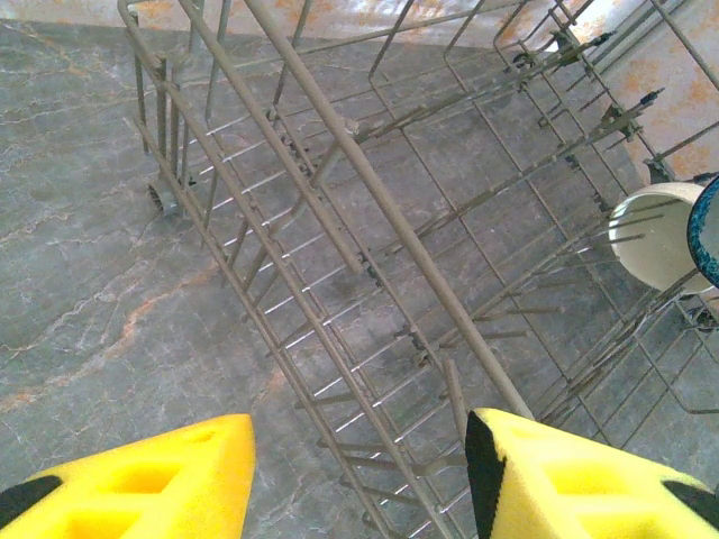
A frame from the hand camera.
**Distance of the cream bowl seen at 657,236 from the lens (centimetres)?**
45.8 cm.

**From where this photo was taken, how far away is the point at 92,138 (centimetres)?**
35.3 cm.

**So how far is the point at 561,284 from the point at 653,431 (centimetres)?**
17.8 cm.

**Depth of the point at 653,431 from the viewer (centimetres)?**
45.8 cm.

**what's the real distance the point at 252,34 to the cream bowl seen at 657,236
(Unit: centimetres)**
46.9 cm.

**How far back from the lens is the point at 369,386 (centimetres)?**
36.1 cm.

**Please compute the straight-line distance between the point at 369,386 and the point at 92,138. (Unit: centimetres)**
30.1 cm.

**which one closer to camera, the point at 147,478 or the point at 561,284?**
The point at 147,478.

